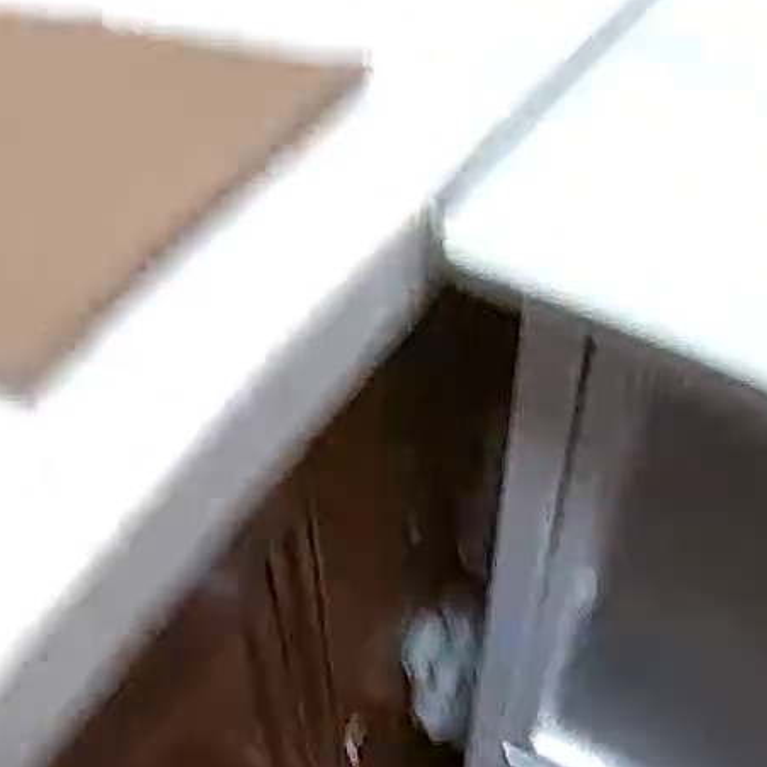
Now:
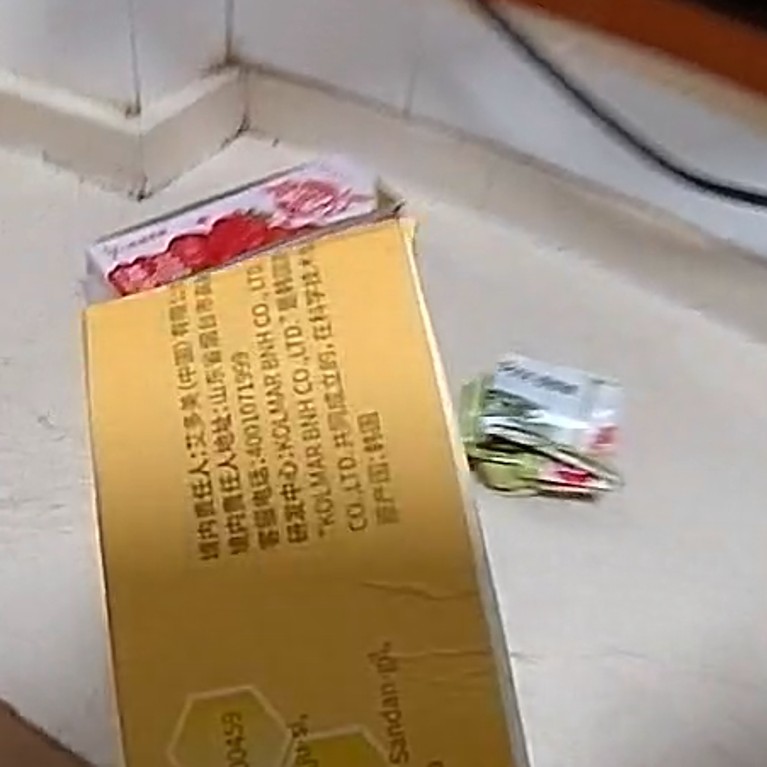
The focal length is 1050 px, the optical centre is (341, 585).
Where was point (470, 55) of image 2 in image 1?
out of view
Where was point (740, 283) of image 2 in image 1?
out of view
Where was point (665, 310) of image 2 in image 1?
out of view
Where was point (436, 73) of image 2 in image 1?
out of view
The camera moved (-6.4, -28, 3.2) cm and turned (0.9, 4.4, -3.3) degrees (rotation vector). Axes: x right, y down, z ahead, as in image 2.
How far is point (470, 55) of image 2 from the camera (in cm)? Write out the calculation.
Match in image 1: out of view, so can't triangulate
Depth by eye ≈ 42.7 cm
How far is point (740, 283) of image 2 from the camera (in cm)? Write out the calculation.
Match in image 1: out of view, so can't triangulate
Depth by eye ≈ 43.3 cm
